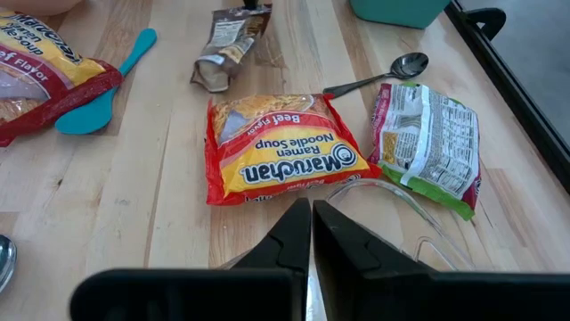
Q: If you rotated the image a full 360 degrees, which side of the thin food packet at pixel (424, 124) would the yellow-and-red Maruchan ramen packet at pixel (281, 147) be on, right or left?
A: Left.
Q: If a plate must go to the right of both the yellow-and-red Maruchan ramen packet at pixel (281, 147) and the thin food packet at pixel (424, 124) in the image, which one must it go beside, the yellow-and-red Maruchan ramen packet at pixel (281, 147) or the thin food packet at pixel (424, 124)?
A: The thin food packet.
